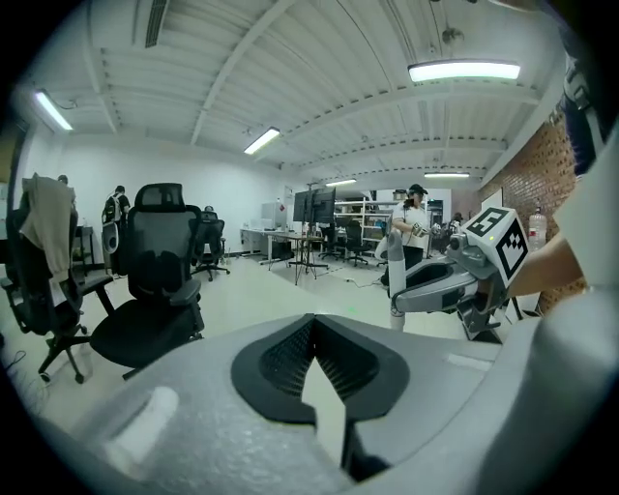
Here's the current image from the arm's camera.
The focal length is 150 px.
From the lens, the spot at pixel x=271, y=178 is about 4.1 meters away.
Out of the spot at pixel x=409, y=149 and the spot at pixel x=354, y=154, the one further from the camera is the spot at pixel x=354, y=154.
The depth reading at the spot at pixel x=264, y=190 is 4.0 meters.
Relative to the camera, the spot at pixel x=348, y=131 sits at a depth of 2.4 meters.
